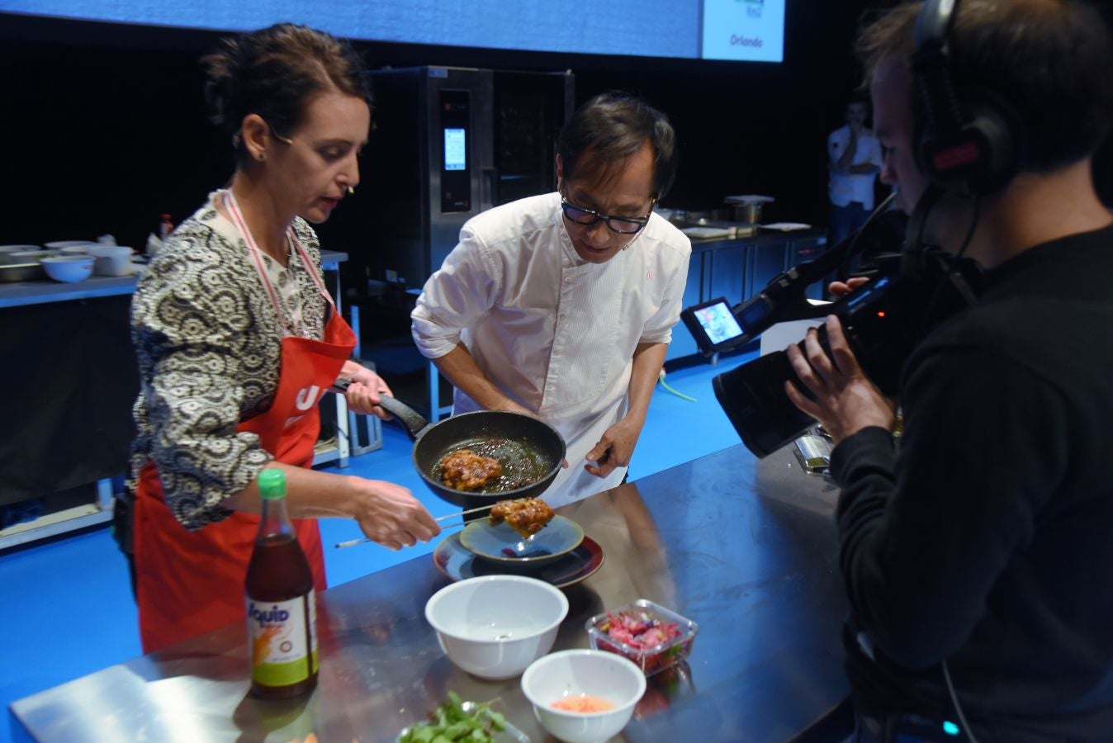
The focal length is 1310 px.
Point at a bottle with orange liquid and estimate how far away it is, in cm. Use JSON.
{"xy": [280, 601], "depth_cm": 162.8}
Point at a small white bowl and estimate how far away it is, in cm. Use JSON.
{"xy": [496, 623], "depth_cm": 180.1}
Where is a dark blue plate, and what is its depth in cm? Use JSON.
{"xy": [542, 572], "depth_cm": 194.2}
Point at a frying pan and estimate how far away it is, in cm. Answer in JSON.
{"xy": [482, 439], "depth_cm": 226.1}
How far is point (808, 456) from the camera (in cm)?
250.3
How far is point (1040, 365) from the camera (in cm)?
130.9
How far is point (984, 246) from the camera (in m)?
1.42
